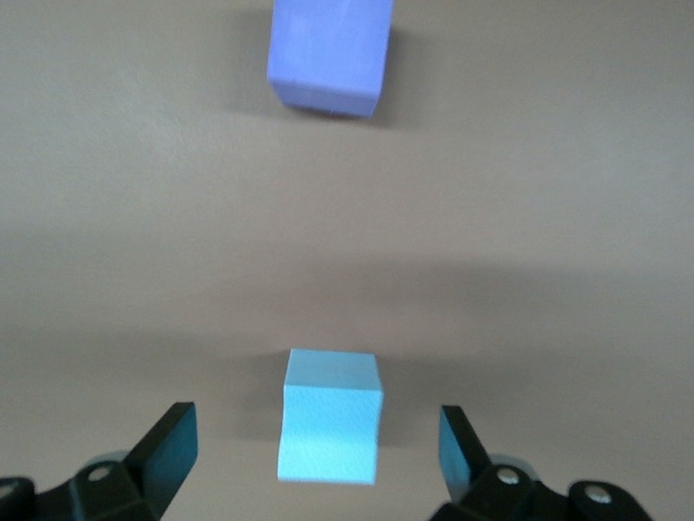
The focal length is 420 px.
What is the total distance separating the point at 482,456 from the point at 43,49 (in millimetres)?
331

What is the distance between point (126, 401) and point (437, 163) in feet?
0.91

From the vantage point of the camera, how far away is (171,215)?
0.28m

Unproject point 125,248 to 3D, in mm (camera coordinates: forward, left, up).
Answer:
(284, 153, 10)

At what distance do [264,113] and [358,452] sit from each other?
22.2 cm

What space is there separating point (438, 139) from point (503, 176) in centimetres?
5.2

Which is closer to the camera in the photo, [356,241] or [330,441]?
[330,441]

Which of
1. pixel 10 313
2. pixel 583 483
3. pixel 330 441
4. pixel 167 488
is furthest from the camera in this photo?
pixel 10 313

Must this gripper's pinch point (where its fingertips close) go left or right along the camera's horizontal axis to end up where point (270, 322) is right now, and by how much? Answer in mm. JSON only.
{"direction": "left", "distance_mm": 45}

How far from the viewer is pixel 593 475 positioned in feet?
1.07

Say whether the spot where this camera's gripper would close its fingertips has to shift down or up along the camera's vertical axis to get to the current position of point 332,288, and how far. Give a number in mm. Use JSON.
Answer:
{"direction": "up", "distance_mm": 42}

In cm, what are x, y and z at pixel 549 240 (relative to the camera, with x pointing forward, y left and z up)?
(29.7, -14.2, 1.6)

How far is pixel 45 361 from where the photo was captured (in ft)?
0.96

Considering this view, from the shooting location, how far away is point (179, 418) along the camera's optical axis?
13.6 cm

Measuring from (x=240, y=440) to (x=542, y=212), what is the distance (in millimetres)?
274

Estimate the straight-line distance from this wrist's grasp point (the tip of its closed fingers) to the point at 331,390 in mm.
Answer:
84

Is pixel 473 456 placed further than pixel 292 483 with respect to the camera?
No

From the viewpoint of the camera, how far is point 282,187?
0.28 meters

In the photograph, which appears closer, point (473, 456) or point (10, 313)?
point (473, 456)

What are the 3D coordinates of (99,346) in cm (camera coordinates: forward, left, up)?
(29.3, 17.7, -6.0)

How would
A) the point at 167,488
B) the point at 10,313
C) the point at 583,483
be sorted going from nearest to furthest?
1. the point at 583,483
2. the point at 167,488
3. the point at 10,313

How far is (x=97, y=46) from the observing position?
0.26m

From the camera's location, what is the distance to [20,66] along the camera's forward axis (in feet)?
0.86

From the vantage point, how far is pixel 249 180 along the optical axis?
0.922ft

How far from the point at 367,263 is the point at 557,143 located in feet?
0.51

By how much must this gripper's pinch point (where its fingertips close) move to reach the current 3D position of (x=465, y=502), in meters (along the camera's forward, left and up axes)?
(-0.068, -0.038, 0.005)

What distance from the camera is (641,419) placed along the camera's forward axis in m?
0.32
